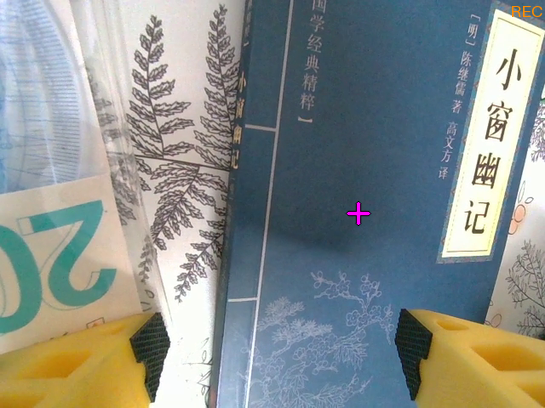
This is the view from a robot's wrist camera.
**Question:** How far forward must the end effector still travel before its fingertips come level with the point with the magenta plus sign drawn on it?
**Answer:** 2.7 cm

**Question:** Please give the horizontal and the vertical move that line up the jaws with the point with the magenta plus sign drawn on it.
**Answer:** right 2.5 cm / up 2.2 cm

